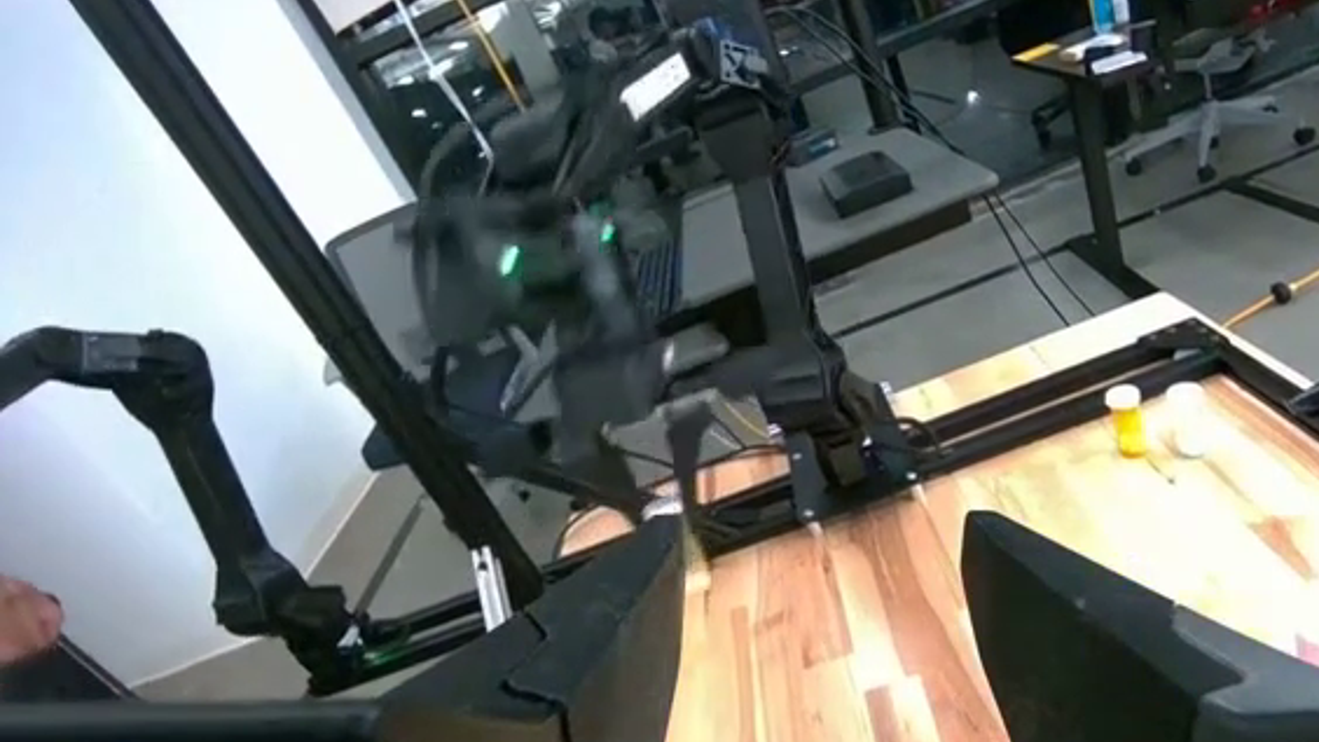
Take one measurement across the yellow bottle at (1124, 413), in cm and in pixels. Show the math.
Physical span ≈ 6.5 cm
Endpoints: (1120, 384), (1130, 456)
Apparent span = √((1130 − 1120)² + (456 − 384)²) = 73 px
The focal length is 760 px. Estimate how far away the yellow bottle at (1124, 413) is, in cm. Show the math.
Distance = focal length × physical span ÷ apparent span = 760 × 6.5 ÷ 73 = 67.7 cm
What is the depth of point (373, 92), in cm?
335.6
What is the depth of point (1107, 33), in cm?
236.2
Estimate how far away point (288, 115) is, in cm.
304.6
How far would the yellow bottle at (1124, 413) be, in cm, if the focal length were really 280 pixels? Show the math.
Distance = focal length × physical span ÷ apparent span = 280 × 6.5 ÷ 73 = 24.9 cm
